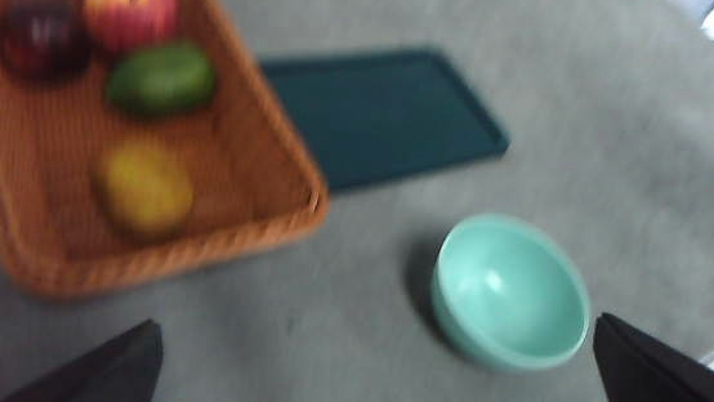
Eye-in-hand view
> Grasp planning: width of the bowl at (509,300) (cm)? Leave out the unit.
12.1
